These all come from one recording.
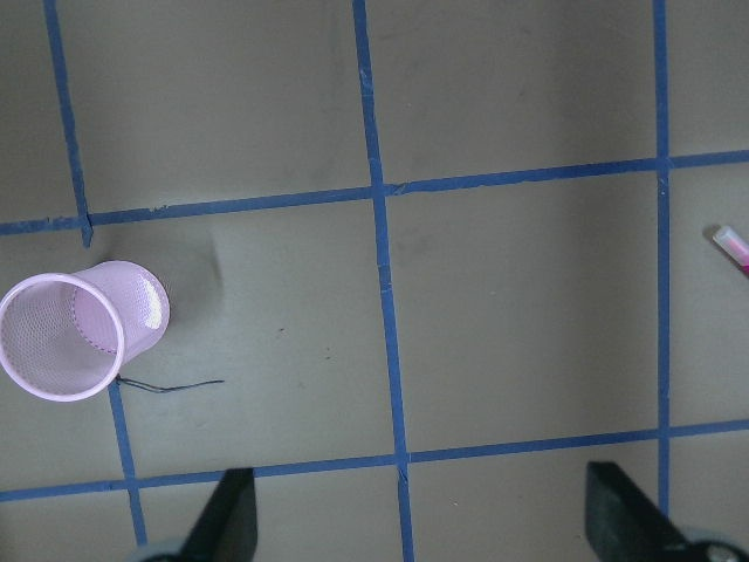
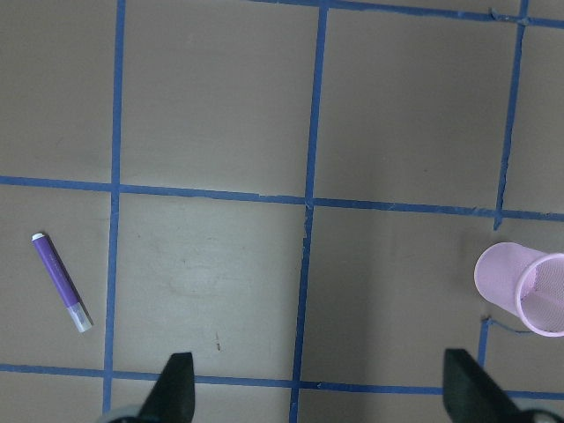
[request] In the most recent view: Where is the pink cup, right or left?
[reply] right
